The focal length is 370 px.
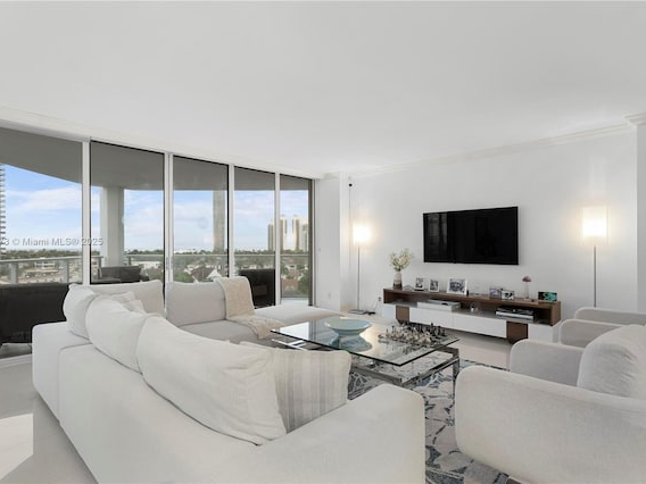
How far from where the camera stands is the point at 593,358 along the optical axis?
160 centimetres

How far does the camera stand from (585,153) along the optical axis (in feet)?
14.0

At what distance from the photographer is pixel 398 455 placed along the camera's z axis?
52.9 inches

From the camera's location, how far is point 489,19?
213 centimetres

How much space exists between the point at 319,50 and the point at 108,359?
2.23 metres

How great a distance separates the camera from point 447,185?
212 inches

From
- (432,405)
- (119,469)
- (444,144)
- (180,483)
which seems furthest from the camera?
(444,144)

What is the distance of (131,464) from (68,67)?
2.75 metres

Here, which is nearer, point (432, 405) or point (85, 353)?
point (85, 353)

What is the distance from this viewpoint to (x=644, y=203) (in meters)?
3.69

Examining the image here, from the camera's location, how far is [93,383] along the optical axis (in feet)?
5.46

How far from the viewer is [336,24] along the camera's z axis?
2.16 metres

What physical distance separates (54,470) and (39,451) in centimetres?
28

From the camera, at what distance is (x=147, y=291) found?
338 centimetres

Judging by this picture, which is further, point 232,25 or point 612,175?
point 612,175

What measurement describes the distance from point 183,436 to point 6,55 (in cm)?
290

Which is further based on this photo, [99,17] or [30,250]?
[30,250]

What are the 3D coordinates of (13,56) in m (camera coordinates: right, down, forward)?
(-2.14, -1.28, 2.51)

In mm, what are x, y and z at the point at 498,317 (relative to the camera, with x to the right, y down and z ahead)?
(2154, 929, 4494)

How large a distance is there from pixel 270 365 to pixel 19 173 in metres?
4.24

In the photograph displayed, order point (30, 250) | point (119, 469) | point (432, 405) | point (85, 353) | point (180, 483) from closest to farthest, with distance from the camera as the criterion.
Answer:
point (180, 483) < point (119, 469) < point (85, 353) < point (432, 405) < point (30, 250)

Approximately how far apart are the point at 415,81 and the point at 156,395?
276 centimetres

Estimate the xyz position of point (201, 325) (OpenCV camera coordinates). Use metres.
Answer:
(-1.17, 0.81, 3.52)
